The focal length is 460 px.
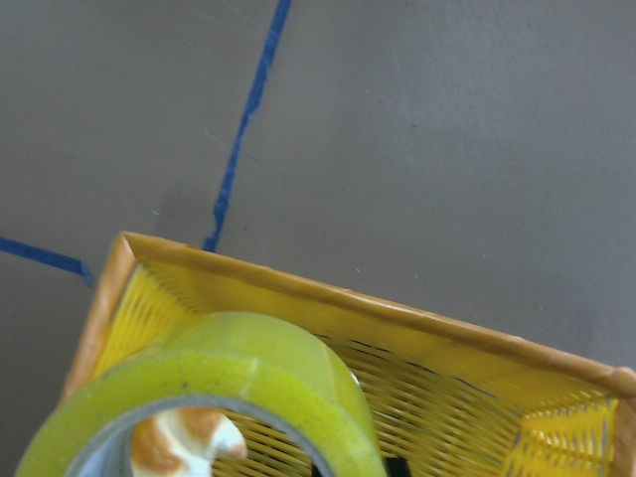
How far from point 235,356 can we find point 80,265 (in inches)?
10.88

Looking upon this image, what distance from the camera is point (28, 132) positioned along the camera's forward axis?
0.353 m

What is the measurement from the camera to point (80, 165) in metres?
0.344

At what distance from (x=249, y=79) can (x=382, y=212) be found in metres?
0.138

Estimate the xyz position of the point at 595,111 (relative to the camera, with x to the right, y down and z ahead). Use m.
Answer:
(0.184, -0.083, 0.305)

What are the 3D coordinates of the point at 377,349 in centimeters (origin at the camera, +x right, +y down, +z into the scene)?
(3.6, 7.1, 28.9)

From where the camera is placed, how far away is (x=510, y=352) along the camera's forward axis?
0.228 meters

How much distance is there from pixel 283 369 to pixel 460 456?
22.1 cm

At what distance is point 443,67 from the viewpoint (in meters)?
0.322

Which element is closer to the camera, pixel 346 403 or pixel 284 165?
pixel 346 403

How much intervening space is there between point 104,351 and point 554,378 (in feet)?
0.784

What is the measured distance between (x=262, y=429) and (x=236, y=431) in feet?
0.085

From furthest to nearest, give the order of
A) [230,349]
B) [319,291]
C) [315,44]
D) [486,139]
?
[315,44] → [486,139] → [319,291] → [230,349]

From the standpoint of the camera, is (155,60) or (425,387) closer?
(425,387)

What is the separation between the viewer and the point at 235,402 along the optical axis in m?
0.101

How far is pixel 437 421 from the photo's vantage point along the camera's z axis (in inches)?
11.05

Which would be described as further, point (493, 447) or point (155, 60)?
point (155, 60)

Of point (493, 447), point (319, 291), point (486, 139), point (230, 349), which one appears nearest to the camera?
point (230, 349)

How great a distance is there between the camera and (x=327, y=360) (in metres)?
0.124

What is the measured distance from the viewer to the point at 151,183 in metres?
0.335

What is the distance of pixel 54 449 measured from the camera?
0.098 metres

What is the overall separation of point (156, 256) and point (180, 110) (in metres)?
0.135

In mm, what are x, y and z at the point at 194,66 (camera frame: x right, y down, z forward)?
(-94, -128, 344)
